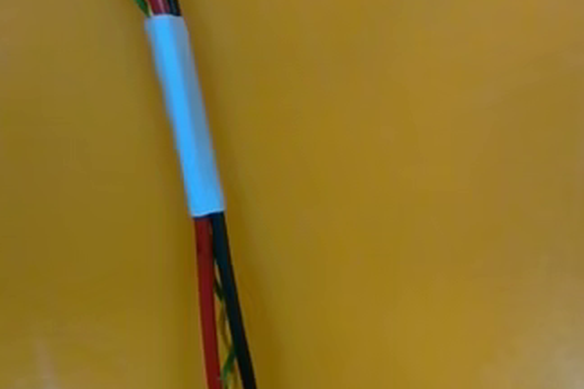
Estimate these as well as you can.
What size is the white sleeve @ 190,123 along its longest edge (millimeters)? approx. 25 mm
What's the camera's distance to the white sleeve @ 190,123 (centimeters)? approx. 8.7 cm
